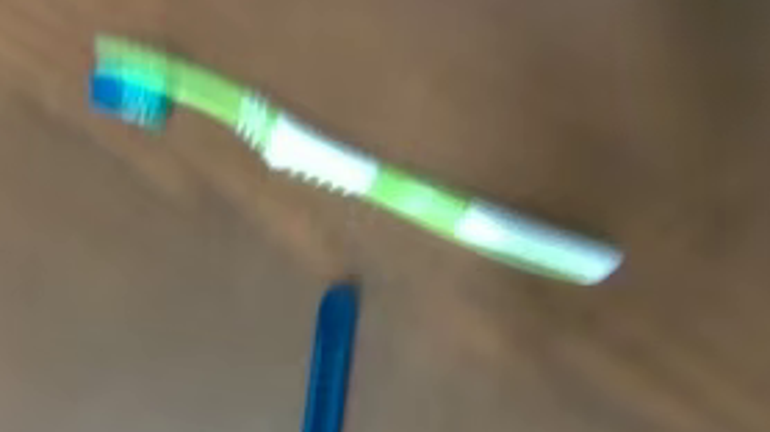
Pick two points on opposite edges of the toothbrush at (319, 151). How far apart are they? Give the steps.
True size ≈ 18.6 cm
Edges: (96, 69), (618, 263)
Apparent size = √((618 − 96)² + (263 − 69)²) = 557 px
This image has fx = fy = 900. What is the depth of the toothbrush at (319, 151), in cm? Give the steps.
Distance from the camera = focal length × true size ÷ apparent size = 900 × 18.6 ÷ 557 = 30.1 cm
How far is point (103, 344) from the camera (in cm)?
30.6
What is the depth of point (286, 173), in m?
0.31
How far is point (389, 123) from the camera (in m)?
0.30
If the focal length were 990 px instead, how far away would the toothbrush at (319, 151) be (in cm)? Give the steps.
Distance from the camera = focal length × true size ÷ apparent size = 990 × 18.6 ÷ 557 = 33.1 cm
